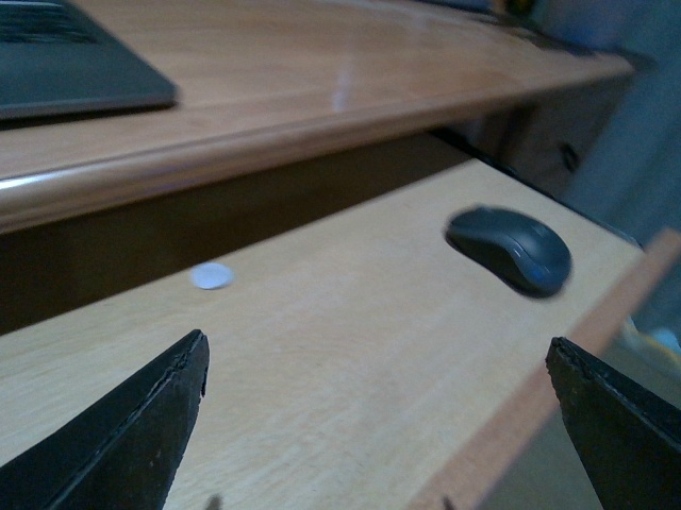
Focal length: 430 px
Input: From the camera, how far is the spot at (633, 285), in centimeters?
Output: The depth is 32.9 centimeters.
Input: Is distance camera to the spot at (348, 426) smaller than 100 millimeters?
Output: No
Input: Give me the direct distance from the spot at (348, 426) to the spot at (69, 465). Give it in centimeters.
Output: 15.3 centimeters or so.
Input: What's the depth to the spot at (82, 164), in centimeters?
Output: I'd say 19.1 centimeters.
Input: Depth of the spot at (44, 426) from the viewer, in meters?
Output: The spot at (44, 426) sits about 0.175 meters away.
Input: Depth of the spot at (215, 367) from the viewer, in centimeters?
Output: Close to 21.2 centimeters.
